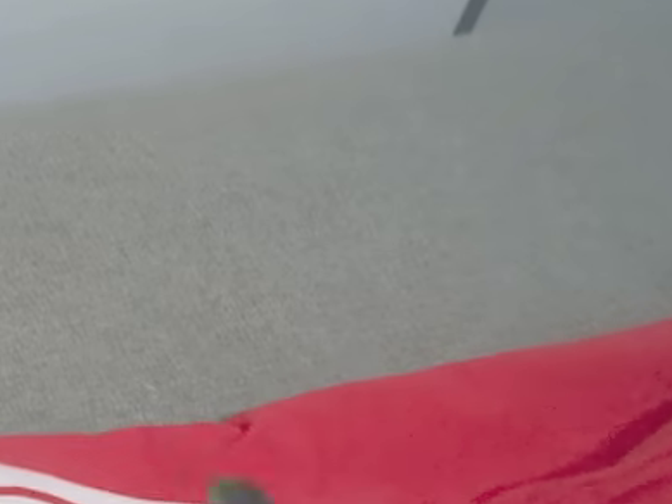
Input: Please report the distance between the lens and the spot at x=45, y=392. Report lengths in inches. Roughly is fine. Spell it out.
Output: Twelve inches.
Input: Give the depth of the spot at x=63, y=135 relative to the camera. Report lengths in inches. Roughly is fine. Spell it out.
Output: Seventeen inches.
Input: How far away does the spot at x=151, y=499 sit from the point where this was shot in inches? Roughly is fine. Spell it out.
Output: Eleven inches.
